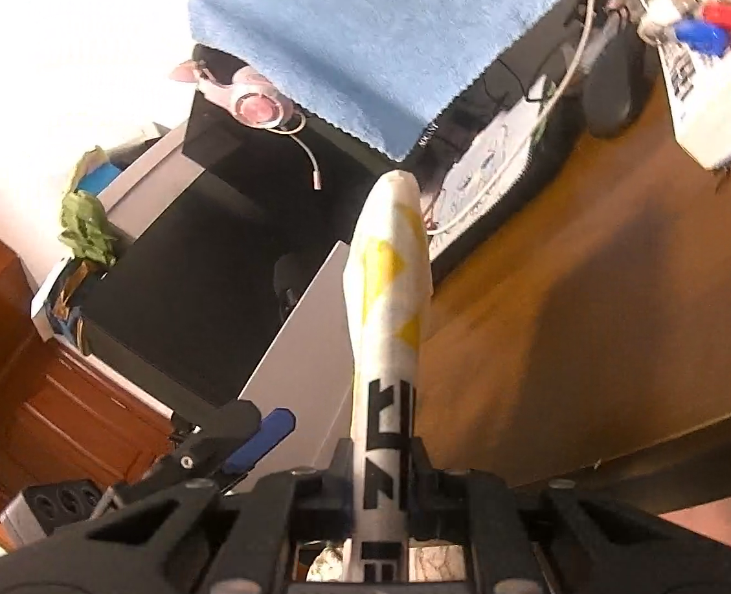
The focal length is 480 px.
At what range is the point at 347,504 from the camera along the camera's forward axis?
0.305 ft

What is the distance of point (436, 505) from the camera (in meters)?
0.088

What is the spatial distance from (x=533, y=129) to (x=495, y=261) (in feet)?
0.380

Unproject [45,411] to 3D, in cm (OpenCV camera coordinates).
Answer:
(-169.8, 56.5, 207.9)

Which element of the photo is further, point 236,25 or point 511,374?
point 236,25

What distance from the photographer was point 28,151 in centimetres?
121.5

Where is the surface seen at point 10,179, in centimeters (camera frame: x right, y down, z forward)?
(-131.8, -46.8, 139.1)

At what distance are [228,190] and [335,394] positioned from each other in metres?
0.534

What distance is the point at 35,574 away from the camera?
0.047 m

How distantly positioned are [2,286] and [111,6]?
169.2 centimetres

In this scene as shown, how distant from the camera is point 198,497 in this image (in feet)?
0.256

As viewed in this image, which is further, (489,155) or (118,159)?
(118,159)

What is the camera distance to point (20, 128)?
45.18 inches

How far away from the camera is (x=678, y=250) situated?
0.536 feet

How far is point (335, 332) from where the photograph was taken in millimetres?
454

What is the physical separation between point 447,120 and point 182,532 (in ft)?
1.963

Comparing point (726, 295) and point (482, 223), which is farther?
point (482, 223)
